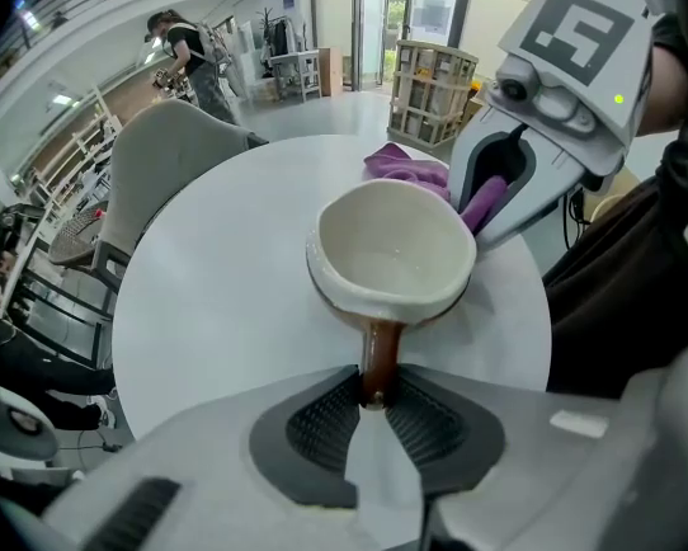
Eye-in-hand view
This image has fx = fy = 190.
- Seen from the camera, which is farther off, point <281, 107> or point <460, 164>?
- Point <281, 107>.
- What depth would a depth sensor at the camera report for the mug? If it isn't there, say "skip".
- 12.8 centimetres.
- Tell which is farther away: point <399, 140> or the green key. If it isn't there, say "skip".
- skip
